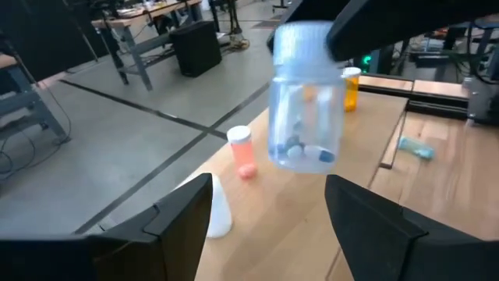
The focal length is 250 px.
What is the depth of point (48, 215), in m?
1.678
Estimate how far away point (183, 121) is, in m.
2.495
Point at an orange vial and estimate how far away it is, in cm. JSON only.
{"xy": [239, 133], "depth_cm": 27.7}
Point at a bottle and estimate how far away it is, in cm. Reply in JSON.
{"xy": [307, 88], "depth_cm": 11.2}
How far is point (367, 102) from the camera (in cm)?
39.9
